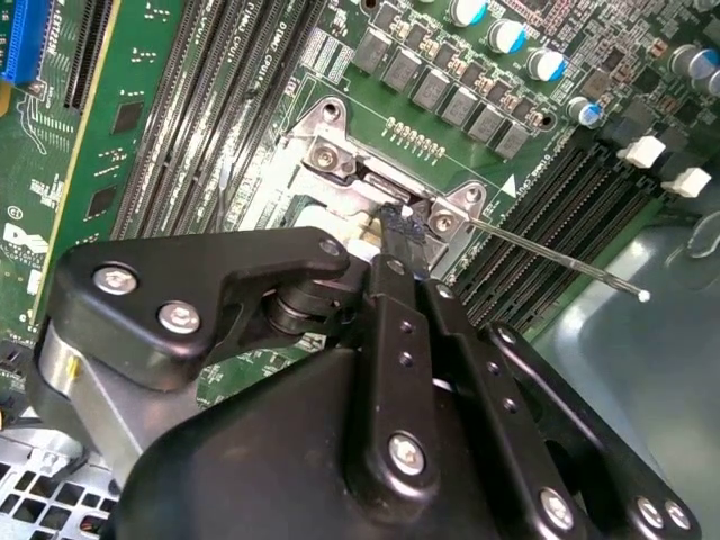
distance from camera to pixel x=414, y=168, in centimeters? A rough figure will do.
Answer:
15
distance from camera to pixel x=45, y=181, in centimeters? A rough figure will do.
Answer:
15
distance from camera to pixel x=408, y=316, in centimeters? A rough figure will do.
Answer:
10
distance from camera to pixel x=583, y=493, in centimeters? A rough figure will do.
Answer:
9
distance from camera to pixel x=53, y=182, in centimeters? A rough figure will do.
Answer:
15
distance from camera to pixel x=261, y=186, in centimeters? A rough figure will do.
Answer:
15
